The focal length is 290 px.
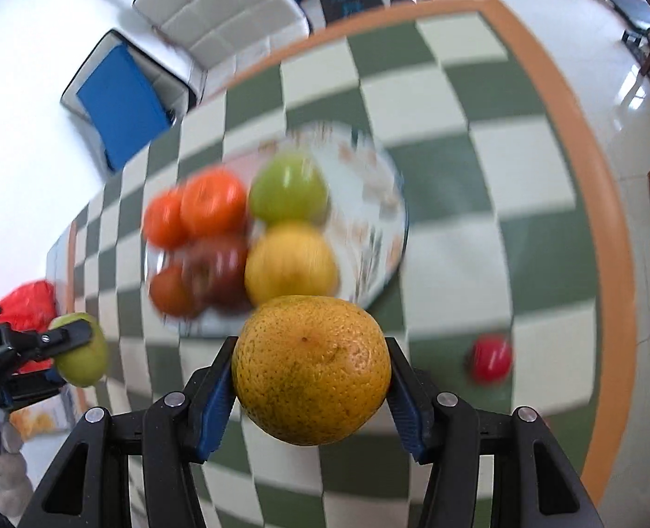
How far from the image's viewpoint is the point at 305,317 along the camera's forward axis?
0.089m

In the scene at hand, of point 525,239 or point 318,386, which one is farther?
point 525,239

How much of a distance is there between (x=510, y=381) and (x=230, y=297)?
0.215 metres

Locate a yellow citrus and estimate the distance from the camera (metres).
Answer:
(291,265), 0.162 metres

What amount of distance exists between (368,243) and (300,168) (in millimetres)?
72

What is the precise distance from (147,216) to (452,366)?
0.985 feet

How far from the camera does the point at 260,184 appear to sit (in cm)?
19.4

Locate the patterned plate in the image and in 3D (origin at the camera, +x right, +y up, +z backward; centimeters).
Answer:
(372,214), at (3.5, 3.6, -20.6)

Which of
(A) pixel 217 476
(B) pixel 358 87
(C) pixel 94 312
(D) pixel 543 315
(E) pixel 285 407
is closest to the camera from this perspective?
(E) pixel 285 407

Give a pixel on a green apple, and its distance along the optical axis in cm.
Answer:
(81,358), 16.2 cm

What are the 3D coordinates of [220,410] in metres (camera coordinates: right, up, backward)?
(-0.033, -0.047, -0.079)

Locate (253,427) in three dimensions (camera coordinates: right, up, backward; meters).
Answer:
(-0.067, -0.158, -0.240)

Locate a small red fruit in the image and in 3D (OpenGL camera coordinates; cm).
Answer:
(491, 358), at (10.8, -6.0, -15.5)

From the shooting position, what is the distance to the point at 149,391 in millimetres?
308

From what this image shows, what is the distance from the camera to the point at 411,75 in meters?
0.214

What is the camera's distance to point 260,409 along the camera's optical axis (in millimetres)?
81

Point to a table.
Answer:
(610, 232)

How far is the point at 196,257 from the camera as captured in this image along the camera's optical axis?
198mm

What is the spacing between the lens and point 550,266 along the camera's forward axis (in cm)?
16.2

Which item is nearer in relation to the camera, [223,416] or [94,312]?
[223,416]

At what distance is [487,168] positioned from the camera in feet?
0.611

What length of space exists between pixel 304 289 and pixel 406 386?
0.097m

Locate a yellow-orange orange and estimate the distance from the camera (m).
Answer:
(312, 370), 0.079 m
